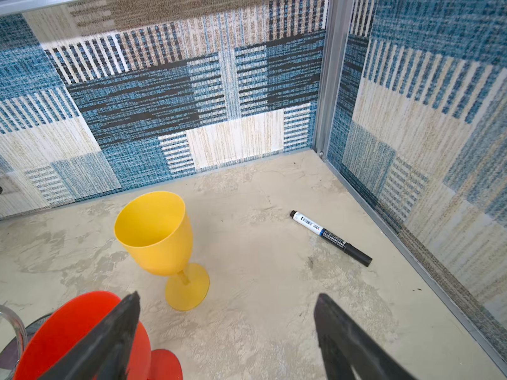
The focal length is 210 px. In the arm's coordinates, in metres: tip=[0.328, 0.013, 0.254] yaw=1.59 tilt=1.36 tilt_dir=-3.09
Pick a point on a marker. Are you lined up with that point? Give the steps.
Marker: pixel (351, 251)
Spot straight below the gripper: below the image
Error right in the image ≈ 0.168 m
Error up in the image ≈ 0.170 m
Image right, in the arm's axes = (cos(yaw), sin(yaw)) = (cos(1.59), sin(1.59)) = (-0.019, 1.000)
Image up, in the arm's axes = (-sin(yaw), cos(yaw)) = (-1.000, -0.019)
Move = error right · image right + error up · image up = 0.168 · (-0.019, 1.000) + 0.170 · (-1.000, -0.019) = (-0.173, 0.165) m
Target = tip + move = (0.328, 0.013) + (-0.173, 0.165) = (0.155, 0.178) m
Length of the move = √((-0.173)² + 0.165²) = 0.239 m
Lined up (within 0.02 m)? 0.239 ≥ 0.02, so no
